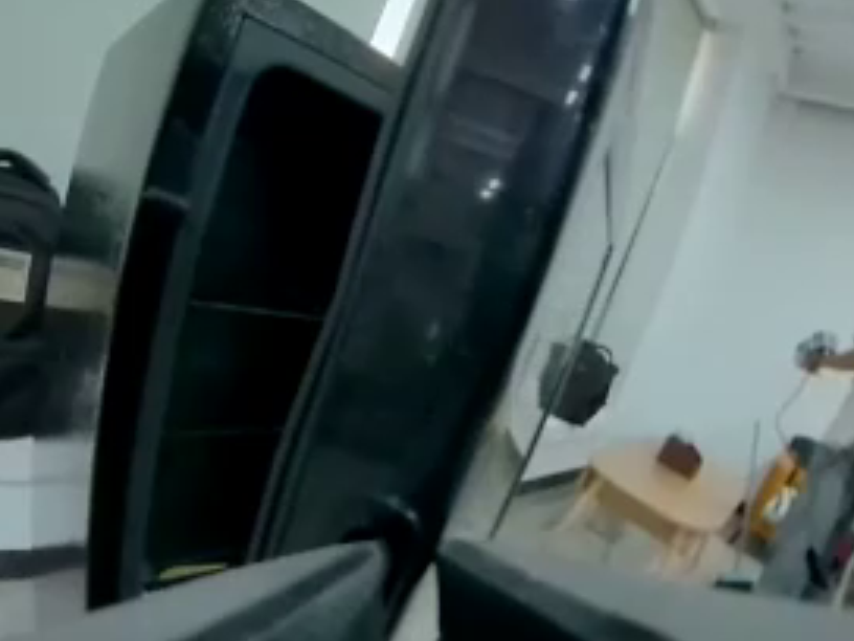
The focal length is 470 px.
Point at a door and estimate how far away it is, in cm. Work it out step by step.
Pixel: (485, 205)
Endpoints: (366, 197), (551, 260)
Apparent size = √((551 - 366)² + (260 - 197)²) = 195 px
Physical size ≈ 4.4 cm
Distance from the camera = focal length × physical size / apparent size = 470 × 4.4 / 195 = 10.6 cm
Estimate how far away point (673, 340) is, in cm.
271.0
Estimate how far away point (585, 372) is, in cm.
205.3
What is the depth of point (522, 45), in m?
0.098
